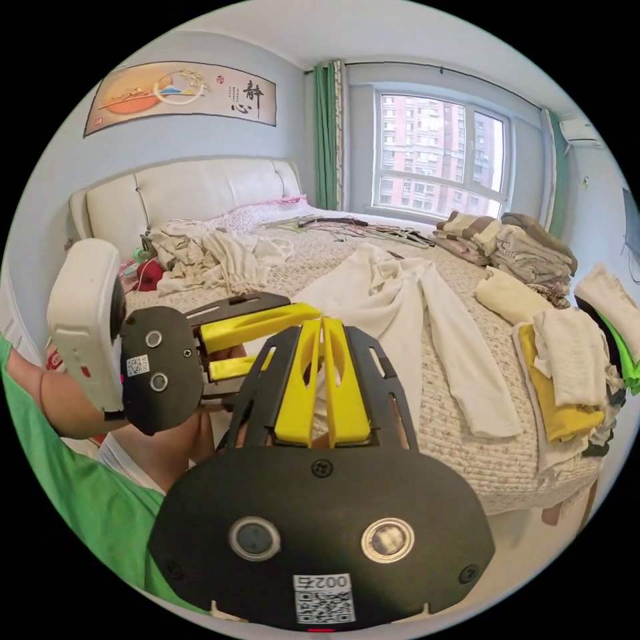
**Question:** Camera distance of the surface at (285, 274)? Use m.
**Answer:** About 0.617m.

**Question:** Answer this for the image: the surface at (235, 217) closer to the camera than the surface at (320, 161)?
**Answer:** yes

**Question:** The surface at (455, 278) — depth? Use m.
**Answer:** The depth is 0.608m.

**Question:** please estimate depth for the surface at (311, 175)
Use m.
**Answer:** It's about 2.149m away.

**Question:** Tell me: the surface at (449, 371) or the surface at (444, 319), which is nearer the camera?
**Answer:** The surface at (449, 371) is nearer the lens.

